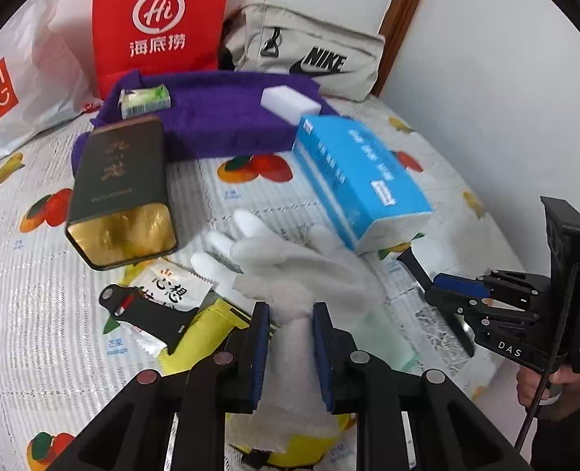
| the white glove located at x=293, y=265 camera depth | 184 millimetres |
| depth margin the white sponge located at x=290, y=100 over the dark tea tin located at x=122, y=195 | 196 millimetres |
| the blue tissue pack located at x=355, y=179 vs the green tissue pack located at x=145, y=100 farther | the green tissue pack |
